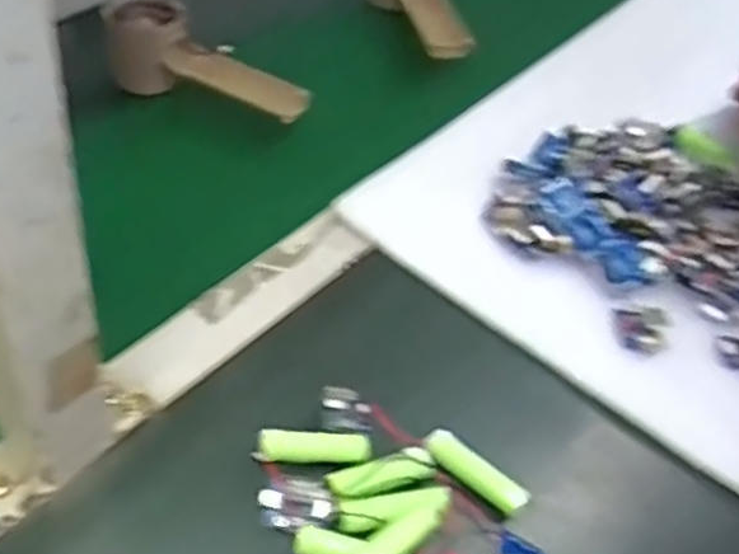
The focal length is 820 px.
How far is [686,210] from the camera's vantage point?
0.551m

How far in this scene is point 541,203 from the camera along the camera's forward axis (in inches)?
20.51

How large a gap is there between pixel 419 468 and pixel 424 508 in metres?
0.022

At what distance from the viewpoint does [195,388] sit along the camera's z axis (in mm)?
408

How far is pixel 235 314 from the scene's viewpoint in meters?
0.450

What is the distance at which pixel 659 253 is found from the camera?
0.513m

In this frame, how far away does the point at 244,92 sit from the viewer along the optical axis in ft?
1.948

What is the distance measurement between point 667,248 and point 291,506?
276 mm

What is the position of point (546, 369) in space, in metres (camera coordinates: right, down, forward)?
(0.091, 0.051, 0.467)

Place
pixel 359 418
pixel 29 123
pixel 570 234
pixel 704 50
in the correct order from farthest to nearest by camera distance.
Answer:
pixel 704 50 > pixel 570 234 > pixel 359 418 > pixel 29 123

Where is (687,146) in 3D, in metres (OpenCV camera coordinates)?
(0.206, -0.086, 0.607)

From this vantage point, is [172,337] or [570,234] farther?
[570,234]

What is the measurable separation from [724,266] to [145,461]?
34.2 cm

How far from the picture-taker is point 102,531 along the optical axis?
0.355 meters

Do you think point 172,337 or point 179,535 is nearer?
point 179,535

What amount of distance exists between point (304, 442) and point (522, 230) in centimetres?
20.0

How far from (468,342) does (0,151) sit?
29.7 centimetres

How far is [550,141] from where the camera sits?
22.47 inches

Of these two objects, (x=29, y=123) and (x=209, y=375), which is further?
(x=209, y=375)

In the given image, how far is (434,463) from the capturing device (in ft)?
1.305

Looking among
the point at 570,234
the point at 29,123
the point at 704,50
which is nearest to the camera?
the point at 29,123

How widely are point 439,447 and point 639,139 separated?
25.7cm

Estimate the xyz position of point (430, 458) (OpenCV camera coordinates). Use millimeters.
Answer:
(26, 86, 396)
